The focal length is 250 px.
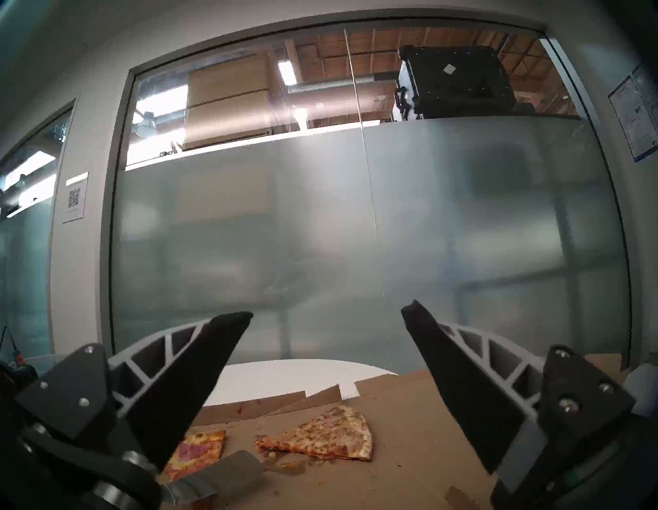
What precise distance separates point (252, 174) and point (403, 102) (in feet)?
3.371

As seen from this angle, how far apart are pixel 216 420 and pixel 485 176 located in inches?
51.34

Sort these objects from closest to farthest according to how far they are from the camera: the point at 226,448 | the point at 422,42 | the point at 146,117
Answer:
the point at 226,448
the point at 422,42
the point at 146,117

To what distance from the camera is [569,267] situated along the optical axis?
0.945m

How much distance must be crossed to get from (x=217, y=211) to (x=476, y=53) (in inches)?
65.39

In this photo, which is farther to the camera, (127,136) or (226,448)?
(127,136)

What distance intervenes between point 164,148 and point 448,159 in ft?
4.948

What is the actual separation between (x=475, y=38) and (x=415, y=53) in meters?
0.462

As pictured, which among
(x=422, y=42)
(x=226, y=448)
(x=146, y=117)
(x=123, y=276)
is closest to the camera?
(x=226, y=448)

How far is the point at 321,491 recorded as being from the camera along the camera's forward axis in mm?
276

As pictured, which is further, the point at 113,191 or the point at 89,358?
the point at 113,191

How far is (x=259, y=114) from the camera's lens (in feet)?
4.240

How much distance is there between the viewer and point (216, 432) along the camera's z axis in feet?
1.369

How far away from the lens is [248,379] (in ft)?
2.495

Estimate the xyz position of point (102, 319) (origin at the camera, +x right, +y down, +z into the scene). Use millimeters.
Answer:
(-1141, 362, 1095)

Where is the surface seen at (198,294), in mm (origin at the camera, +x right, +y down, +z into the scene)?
(-588, 212, 1121)

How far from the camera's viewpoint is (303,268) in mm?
1087

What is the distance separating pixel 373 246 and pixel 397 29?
4.222 feet

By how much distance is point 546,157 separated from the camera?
102.7 centimetres

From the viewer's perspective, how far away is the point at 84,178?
121.4 centimetres

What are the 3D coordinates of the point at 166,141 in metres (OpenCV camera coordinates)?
(-0.919, -0.624, 1.328)

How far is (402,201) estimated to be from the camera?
1.077m

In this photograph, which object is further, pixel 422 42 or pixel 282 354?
pixel 422 42
